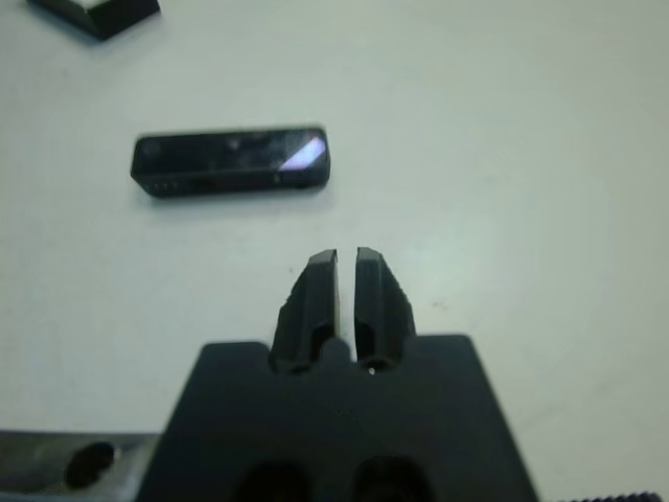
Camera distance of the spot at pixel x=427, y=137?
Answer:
It's 182 mm away.
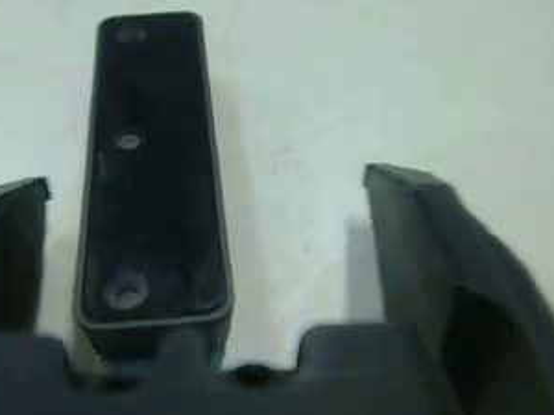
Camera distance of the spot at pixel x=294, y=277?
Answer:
It's 117 mm away.
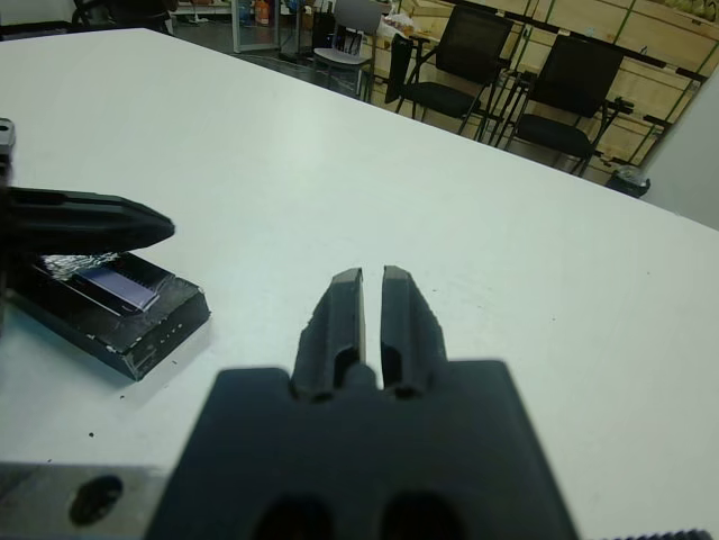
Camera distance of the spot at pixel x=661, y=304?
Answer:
It's 335 mm away.
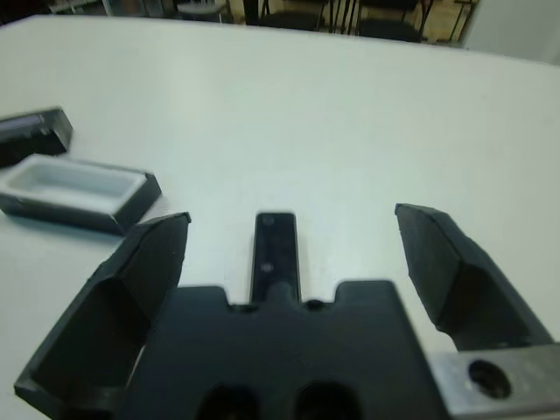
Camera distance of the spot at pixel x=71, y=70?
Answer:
It's 392 mm away.
